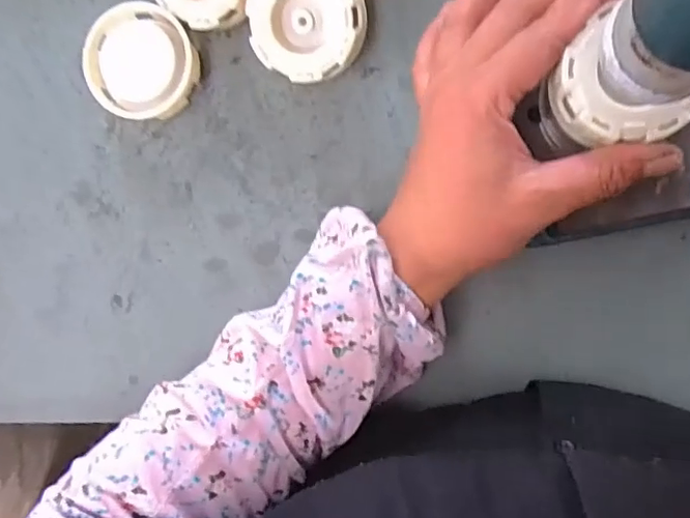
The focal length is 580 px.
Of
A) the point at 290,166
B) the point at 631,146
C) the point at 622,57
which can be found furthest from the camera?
the point at 290,166

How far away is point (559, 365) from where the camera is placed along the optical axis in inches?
12.88

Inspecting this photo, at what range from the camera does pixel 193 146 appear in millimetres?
352

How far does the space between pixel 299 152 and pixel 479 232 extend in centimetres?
12.9

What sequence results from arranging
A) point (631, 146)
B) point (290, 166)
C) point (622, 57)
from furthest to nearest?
point (290, 166) > point (631, 146) > point (622, 57)

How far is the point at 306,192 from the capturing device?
1.128 feet

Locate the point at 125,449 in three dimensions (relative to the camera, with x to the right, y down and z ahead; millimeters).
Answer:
(-103, 90, 271)

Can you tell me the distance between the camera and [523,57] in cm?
24.9

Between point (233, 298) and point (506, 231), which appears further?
point (233, 298)

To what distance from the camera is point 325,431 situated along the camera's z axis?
0.28 m

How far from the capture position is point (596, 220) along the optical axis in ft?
0.97

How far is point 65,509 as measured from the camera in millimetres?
262

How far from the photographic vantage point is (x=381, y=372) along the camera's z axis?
0.946 feet

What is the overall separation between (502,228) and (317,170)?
0.12m

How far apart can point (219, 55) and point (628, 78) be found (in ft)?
0.76

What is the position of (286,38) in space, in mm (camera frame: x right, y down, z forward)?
(-32, -119, 319)

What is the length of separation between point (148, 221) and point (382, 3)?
190 mm

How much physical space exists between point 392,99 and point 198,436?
211 mm

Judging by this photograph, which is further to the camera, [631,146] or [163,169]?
[163,169]

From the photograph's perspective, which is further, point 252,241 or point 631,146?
point 252,241

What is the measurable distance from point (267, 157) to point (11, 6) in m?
0.19

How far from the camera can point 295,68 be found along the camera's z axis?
1.053 ft

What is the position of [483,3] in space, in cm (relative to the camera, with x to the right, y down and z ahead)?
(6.6, -12.2, 28.1)
